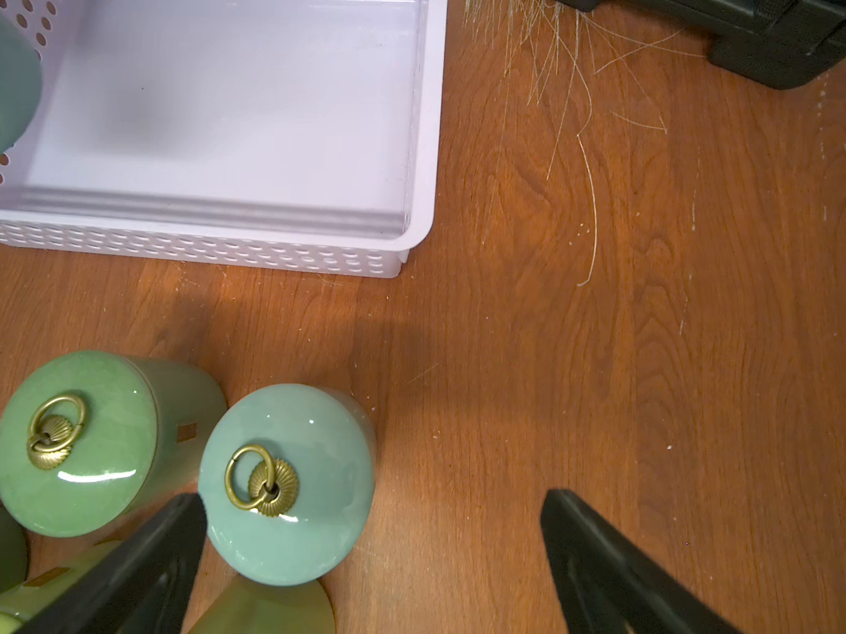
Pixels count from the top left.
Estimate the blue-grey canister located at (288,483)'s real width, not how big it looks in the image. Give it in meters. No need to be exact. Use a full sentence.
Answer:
The width of the blue-grey canister located at (288,483) is 0.08 meters.
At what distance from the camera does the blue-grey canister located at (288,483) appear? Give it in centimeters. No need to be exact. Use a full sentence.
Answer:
The range from the camera to the blue-grey canister located at (288,483) is 15 centimeters.
